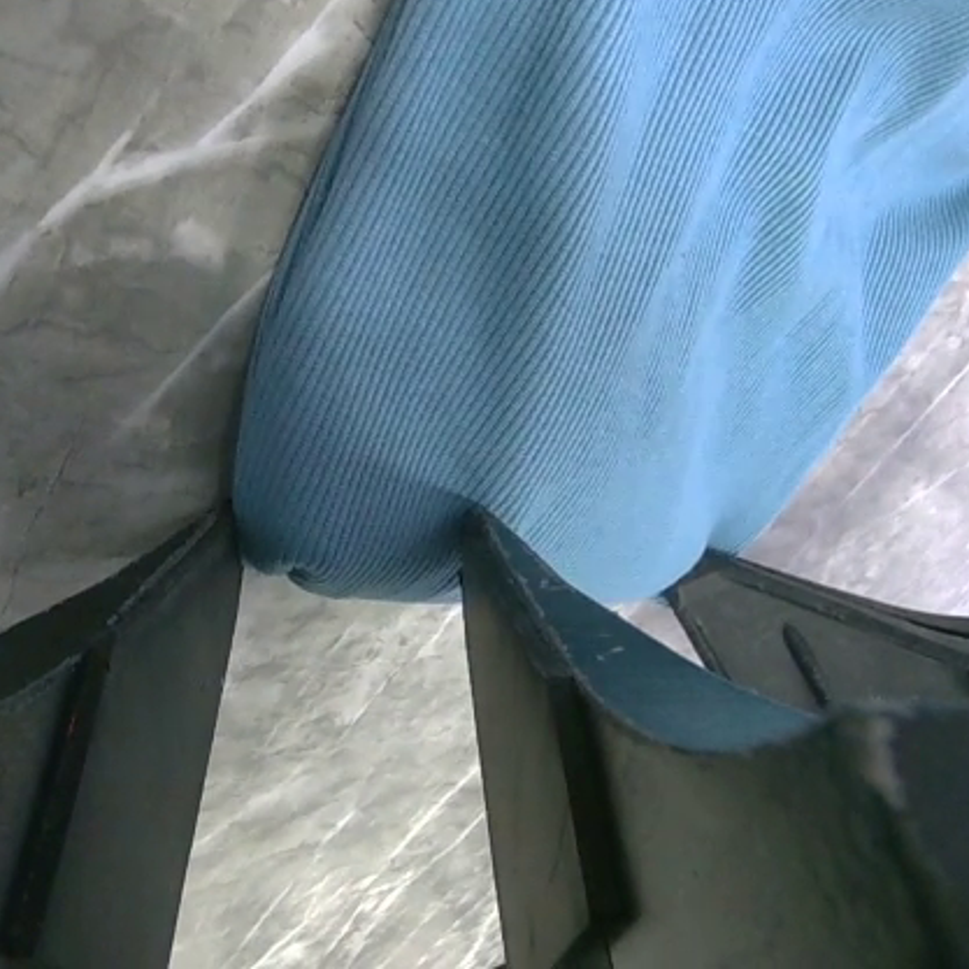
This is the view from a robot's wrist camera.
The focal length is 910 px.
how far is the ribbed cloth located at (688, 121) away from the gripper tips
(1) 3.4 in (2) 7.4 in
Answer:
(1)
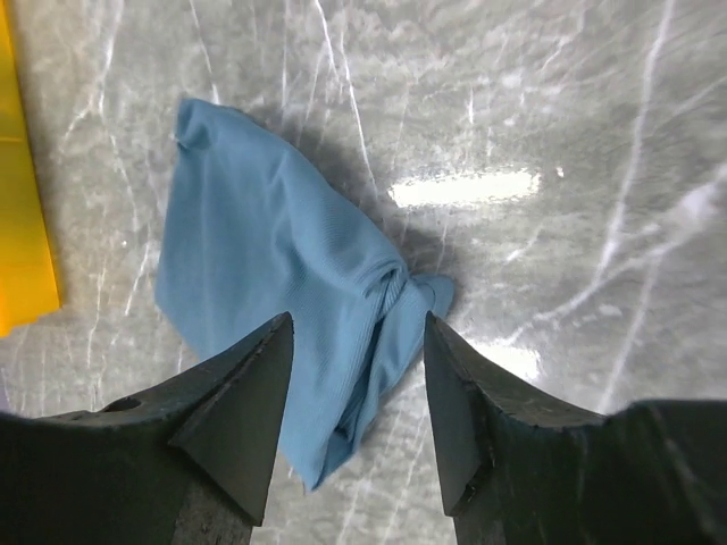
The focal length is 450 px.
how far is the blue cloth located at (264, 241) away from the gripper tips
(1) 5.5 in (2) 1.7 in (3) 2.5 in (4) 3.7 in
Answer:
(1)
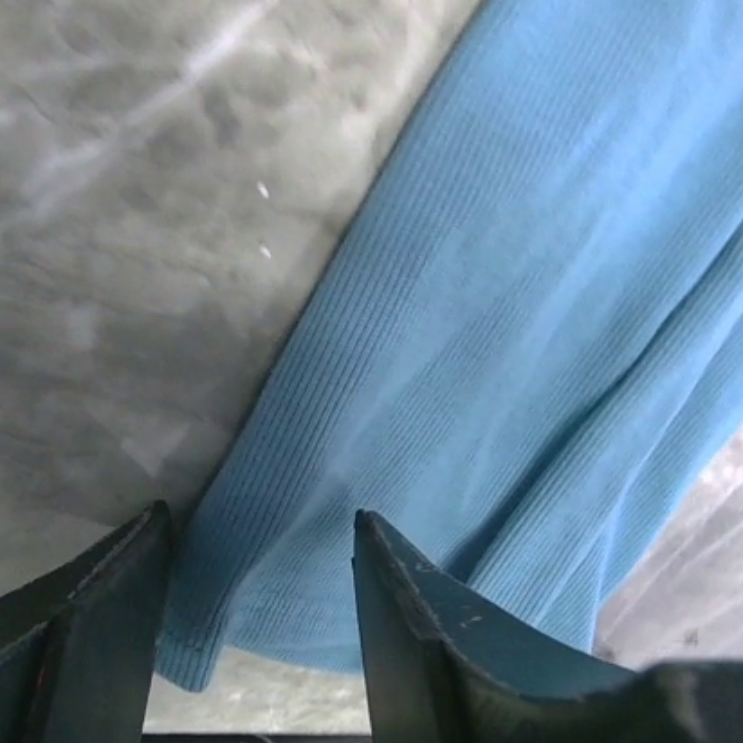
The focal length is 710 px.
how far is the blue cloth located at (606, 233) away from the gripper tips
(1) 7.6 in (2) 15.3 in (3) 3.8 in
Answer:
(3)
